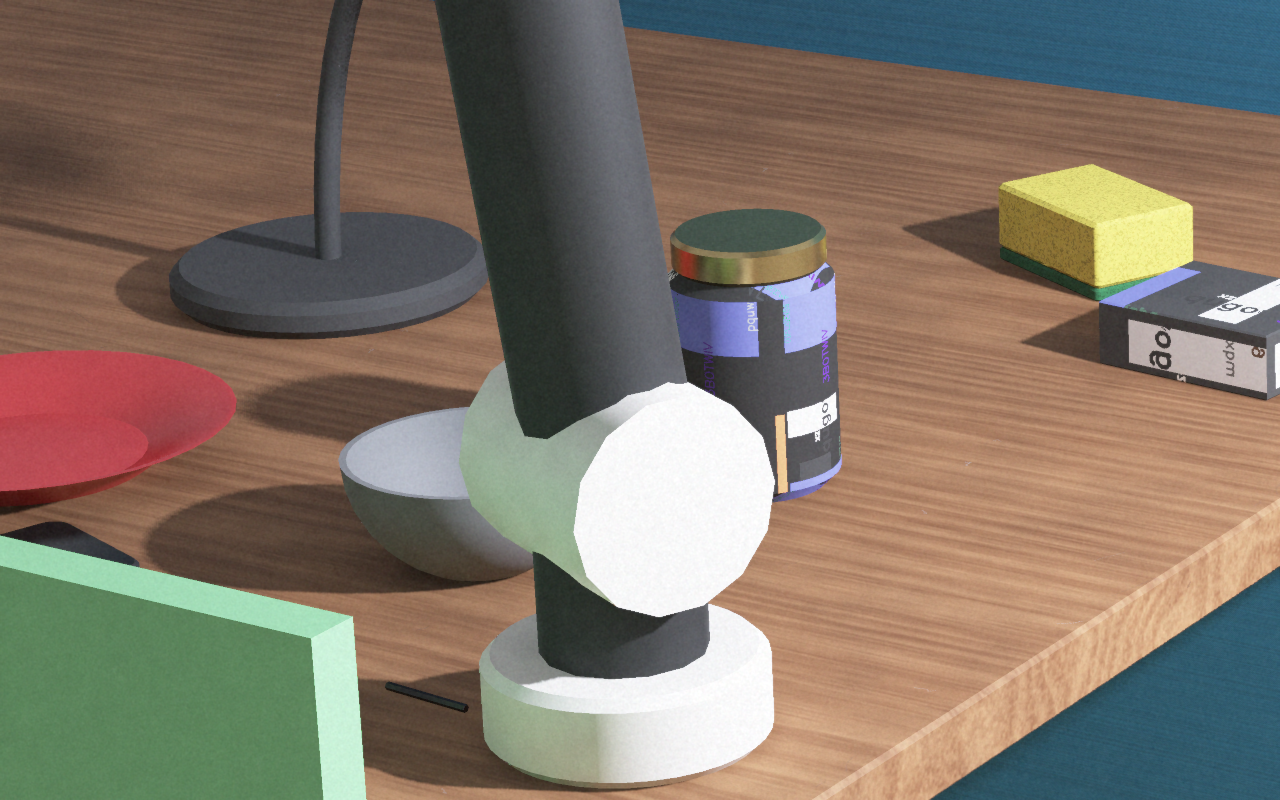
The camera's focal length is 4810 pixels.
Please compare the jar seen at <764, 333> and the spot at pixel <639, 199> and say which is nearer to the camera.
The spot at pixel <639, 199>
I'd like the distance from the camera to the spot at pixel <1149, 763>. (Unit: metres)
Approx. 2.69 m
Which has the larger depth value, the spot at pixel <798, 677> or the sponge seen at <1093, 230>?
The sponge seen at <1093, 230>
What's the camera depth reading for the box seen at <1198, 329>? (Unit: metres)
Approx. 2.11 m
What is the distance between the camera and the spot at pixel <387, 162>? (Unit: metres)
Approx. 2.51 m
